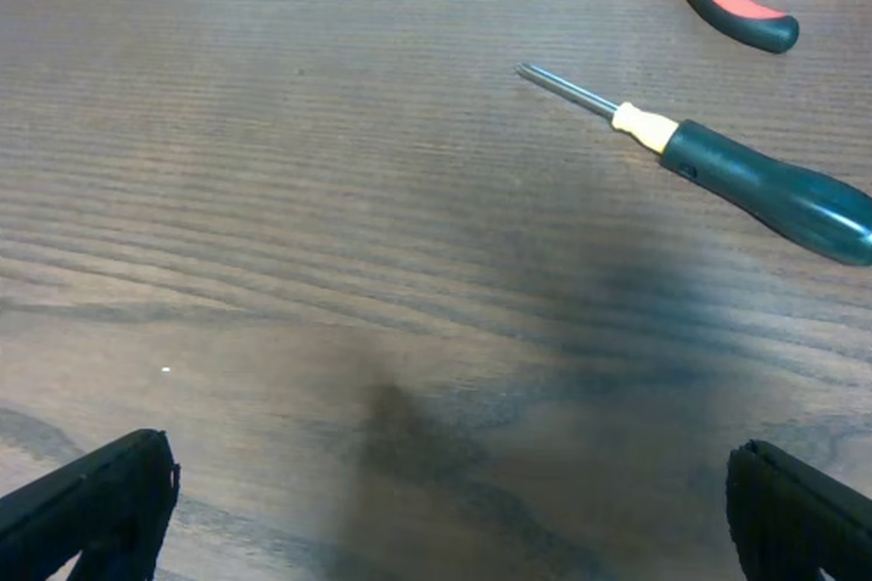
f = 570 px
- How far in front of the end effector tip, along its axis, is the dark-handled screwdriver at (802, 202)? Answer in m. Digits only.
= 0.101
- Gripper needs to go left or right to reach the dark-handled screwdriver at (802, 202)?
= right
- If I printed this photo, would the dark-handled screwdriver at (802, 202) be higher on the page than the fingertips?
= yes
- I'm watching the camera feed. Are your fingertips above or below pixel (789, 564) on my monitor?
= above
